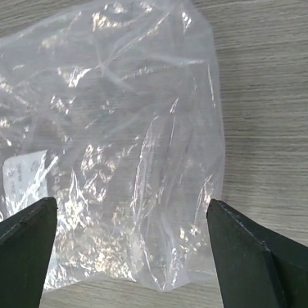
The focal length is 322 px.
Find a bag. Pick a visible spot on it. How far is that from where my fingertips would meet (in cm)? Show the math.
Where the fingertips would meet: at (130, 207), depth: about 14.9 cm
Bag: at (87, 154), depth: about 28.0 cm
Forward = object depth - fingertip depth = 28.0 - 14.9 = 13.1 cm
Right of the fingertips: about -4.0 cm
Down from the fingertips: about -3.1 cm
Distance = sqrt(forward^2 + right^2 + down^2) = sqrt(13.1^2 + (-4.0)^2 + (-3.1)^2) = 14.0 cm
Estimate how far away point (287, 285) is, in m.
0.07
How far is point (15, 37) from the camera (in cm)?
31.3
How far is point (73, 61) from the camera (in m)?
0.28
